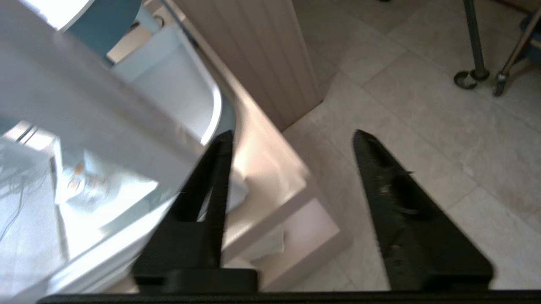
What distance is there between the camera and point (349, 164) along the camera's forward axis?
1.306 meters

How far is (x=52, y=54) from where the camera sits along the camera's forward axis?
0.179 m

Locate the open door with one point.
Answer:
(85,118)

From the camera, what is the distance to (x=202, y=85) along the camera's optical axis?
0.543 metres

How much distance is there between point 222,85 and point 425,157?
104.2 centimetres

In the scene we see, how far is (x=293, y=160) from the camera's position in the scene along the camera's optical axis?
0.395 meters

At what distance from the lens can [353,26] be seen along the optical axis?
158.6 cm

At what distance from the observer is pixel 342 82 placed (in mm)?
1477

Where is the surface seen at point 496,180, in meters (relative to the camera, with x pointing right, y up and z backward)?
(0.896, -0.108, -1.090)

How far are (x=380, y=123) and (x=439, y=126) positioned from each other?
0.253 metres

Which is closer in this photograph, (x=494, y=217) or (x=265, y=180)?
(x=265, y=180)

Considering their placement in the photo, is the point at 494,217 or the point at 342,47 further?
the point at 342,47

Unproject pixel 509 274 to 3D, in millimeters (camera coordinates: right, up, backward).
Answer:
(848, -431, -981)

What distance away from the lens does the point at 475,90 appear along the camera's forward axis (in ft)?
4.053

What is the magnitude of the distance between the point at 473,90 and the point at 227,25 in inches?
43.94

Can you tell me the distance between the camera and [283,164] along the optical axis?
426mm

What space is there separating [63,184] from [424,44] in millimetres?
1592

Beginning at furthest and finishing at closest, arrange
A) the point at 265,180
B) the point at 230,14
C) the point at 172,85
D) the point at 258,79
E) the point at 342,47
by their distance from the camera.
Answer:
the point at 342,47 > the point at 258,79 > the point at 230,14 > the point at 172,85 > the point at 265,180
